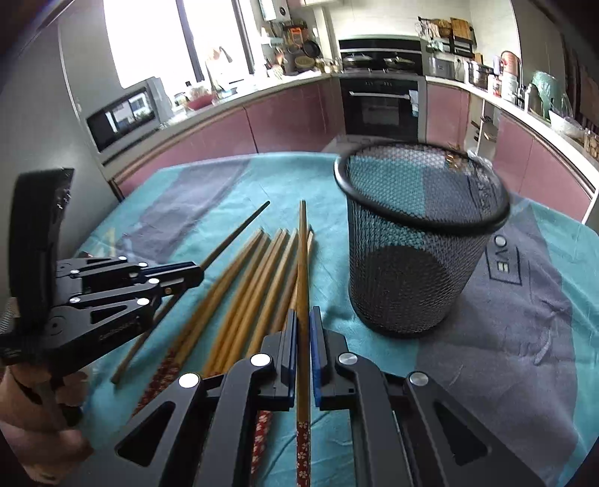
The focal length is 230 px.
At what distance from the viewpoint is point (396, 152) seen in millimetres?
116

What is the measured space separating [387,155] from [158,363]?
0.21 meters

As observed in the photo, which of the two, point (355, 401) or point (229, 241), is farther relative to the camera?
point (229, 241)

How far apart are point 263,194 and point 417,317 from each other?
0.724ft

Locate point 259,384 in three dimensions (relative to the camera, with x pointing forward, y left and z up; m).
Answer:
(0.070, 0.014, -0.043)

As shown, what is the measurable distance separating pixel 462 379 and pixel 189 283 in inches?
7.97

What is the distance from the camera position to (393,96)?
61.12 inches

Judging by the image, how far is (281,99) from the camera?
3.741 ft

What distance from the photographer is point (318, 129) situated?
1.70m

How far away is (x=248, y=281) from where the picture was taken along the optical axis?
0.18 meters

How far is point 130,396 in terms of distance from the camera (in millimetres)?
120

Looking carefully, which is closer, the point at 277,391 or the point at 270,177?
the point at 277,391

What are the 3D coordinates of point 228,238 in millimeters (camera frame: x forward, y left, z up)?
(220, 71, 21)

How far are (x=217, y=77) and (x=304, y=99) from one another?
660 mm

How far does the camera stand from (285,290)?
0.549ft

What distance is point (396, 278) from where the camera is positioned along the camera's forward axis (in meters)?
0.10

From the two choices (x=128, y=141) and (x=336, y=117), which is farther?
(x=336, y=117)

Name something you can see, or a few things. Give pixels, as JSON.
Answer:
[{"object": "mesh holder", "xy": [411, 262]}, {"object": "red-handled chopstick", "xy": [303, 255]}]
